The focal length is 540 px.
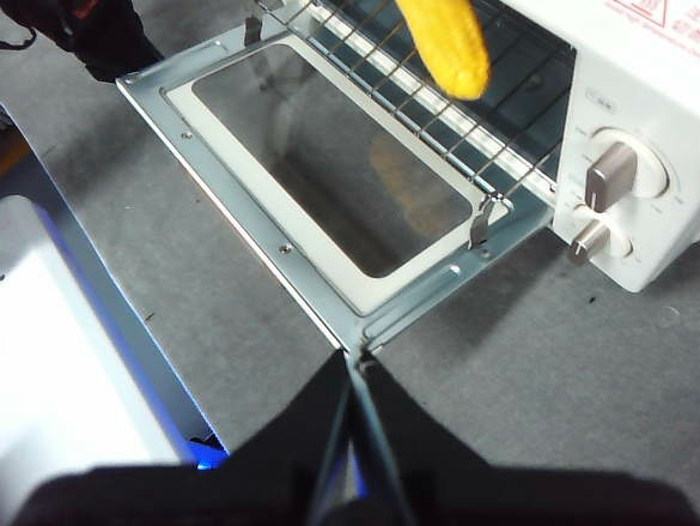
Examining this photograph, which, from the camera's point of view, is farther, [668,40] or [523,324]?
[523,324]

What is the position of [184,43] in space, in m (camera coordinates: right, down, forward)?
(-0.164, -0.218, 0.537)

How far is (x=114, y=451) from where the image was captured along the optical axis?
415 millimetres

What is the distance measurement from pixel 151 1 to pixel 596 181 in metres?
0.527

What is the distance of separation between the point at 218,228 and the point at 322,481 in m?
0.392

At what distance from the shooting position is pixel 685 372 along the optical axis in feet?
1.078

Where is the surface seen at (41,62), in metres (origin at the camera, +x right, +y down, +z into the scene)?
(-0.332, -0.215, 0.583)

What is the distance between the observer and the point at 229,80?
1.306ft

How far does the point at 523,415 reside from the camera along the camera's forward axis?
34.5 cm

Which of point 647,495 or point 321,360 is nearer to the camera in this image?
point 647,495

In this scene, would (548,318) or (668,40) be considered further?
(548,318)

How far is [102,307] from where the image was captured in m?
0.464

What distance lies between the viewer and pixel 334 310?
0.962ft

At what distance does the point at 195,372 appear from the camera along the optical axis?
41.6 cm

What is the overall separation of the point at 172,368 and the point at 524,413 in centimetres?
26.0

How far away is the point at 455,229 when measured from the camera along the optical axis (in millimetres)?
331

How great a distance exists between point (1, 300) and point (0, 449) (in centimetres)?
13.0
